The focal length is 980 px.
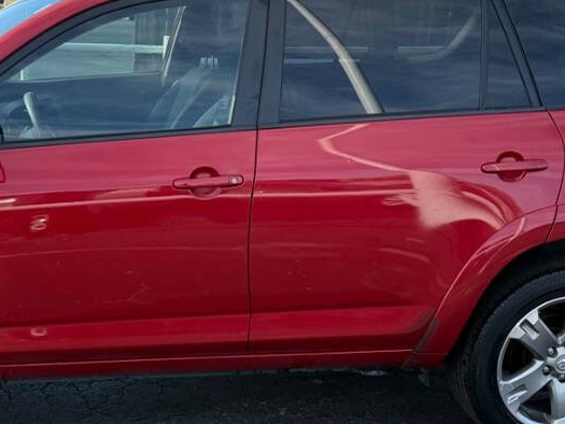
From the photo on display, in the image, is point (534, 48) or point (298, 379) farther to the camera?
point (298, 379)

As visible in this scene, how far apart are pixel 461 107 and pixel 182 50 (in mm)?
1058

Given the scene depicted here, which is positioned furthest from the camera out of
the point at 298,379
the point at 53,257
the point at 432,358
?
the point at 298,379

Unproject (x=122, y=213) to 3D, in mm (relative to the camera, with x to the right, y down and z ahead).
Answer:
(-549, 5, 3333)

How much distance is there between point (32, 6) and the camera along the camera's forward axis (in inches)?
144

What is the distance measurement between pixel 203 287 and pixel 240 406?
0.97 m

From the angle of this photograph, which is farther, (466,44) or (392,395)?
(392,395)

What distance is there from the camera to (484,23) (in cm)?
388

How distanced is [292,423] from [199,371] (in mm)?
680

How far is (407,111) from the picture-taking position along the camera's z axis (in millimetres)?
3711

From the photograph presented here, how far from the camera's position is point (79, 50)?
3529 mm

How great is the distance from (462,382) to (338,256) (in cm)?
77

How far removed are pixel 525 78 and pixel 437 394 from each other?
154 cm

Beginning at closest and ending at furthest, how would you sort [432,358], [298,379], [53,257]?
[53,257], [432,358], [298,379]

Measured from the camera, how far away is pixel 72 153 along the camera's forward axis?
10.9 ft

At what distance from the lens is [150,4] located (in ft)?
11.6

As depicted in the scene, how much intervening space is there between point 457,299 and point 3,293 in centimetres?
166

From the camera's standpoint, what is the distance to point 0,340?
3370 mm

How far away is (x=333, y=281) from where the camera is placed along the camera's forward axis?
3.62m

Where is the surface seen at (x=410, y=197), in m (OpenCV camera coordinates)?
(0.45, -0.05, 3.61)

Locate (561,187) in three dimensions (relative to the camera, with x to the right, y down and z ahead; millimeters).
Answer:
(1014, -90, 3781)

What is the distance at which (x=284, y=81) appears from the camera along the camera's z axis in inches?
141

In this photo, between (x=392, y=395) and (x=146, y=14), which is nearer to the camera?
(x=146, y=14)
